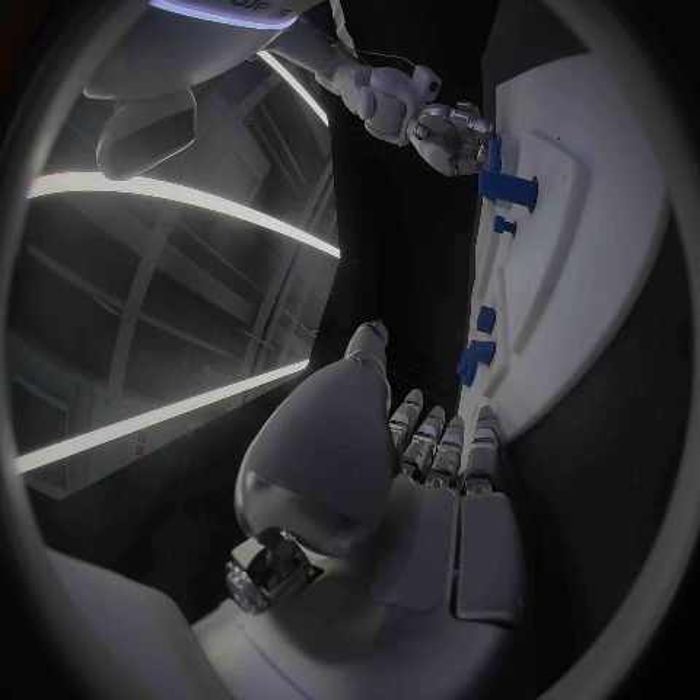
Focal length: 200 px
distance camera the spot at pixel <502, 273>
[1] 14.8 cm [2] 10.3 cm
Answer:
1
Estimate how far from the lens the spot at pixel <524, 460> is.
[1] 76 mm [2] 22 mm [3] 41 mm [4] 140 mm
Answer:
1
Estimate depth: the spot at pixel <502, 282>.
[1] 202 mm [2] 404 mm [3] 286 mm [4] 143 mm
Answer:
4
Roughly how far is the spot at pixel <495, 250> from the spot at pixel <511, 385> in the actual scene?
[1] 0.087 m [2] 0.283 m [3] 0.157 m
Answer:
3
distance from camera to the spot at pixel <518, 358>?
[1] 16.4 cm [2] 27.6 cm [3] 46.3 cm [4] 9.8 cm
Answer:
4
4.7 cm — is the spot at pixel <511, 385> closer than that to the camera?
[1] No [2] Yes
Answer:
1
